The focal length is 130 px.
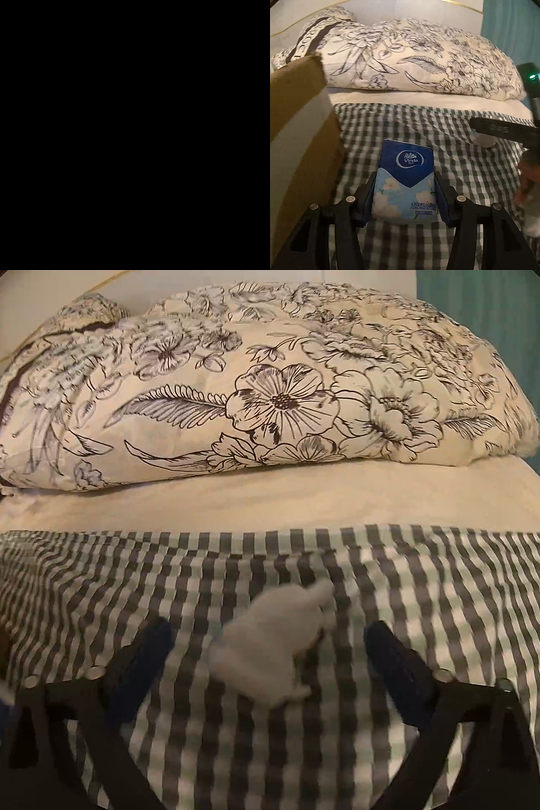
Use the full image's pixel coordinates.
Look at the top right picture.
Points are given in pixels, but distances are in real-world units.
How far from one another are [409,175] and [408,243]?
0.278 feet

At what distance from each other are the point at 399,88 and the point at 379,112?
0.11 m

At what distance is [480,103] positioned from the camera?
35.0 centimetres

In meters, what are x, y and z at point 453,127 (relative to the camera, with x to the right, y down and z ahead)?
(0.099, -0.017, 0.250)

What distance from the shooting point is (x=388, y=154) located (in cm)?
10.9

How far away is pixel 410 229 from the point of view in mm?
116

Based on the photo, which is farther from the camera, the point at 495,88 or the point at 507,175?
the point at 495,88

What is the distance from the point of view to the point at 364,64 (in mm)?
282

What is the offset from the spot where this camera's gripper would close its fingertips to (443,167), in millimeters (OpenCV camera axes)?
(57, 5, 50)

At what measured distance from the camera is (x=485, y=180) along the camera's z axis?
16.5cm

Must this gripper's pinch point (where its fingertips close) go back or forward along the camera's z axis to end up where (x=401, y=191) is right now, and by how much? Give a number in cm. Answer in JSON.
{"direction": "back", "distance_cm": 3.9}

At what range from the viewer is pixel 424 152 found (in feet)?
0.39

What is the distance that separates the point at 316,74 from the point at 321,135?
0.200 ft

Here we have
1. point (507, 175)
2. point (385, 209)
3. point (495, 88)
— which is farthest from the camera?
point (495, 88)

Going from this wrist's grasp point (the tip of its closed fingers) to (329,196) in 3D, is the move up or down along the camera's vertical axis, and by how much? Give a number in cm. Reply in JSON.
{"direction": "down", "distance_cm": 2.8}

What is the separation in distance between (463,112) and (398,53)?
0.742 feet

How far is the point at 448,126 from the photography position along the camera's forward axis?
25.1 centimetres

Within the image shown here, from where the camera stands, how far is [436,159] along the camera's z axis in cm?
18.8

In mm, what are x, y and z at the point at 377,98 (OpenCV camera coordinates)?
(-72, -95, 317)

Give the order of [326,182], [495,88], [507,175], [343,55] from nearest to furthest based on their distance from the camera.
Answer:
[326,182], [507,175], [343,55], [495,88]

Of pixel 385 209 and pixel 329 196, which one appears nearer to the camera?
pixel 385 209

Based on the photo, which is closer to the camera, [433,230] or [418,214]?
[418,214]

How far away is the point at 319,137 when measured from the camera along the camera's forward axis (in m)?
0.10

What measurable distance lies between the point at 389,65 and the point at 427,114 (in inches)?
6.36

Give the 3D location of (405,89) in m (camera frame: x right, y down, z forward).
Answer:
(0.000, -0.126, 0.341)

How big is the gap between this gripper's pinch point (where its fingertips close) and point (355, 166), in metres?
0.09
